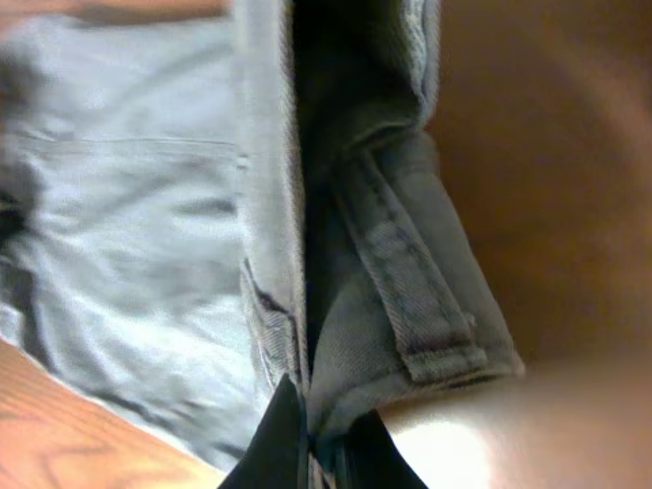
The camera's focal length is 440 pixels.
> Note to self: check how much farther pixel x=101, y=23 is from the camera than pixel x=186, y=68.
Around 0.047 meters.
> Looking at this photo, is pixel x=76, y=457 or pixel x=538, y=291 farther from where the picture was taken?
Pixel x=76, y=457.
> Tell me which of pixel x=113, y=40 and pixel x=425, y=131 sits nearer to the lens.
Pixel x=425, y=131.
